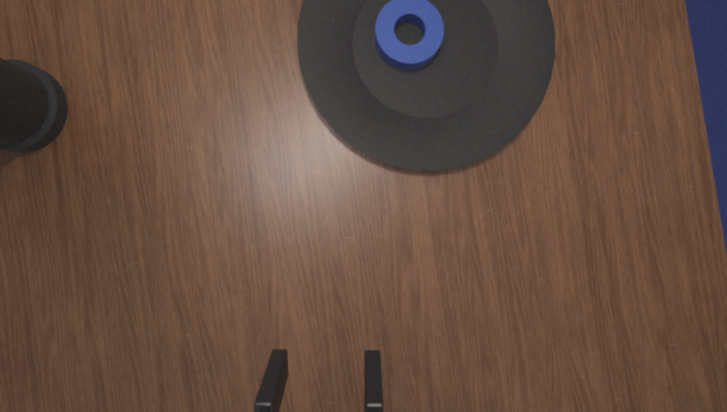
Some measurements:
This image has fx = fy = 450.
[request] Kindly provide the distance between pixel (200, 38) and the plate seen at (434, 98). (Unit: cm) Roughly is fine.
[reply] Somewhere around 25 centimetres.
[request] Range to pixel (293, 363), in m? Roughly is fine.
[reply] Maybe 0.46 metres.
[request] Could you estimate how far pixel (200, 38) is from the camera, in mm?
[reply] Depth: 464 millimetres.
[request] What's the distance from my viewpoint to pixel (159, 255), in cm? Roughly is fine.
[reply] Roughly 46 centimetres.
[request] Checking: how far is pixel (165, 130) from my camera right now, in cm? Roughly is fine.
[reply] It's roughly 46 centimetres from the lens.
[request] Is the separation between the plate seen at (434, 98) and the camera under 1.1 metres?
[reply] Yes
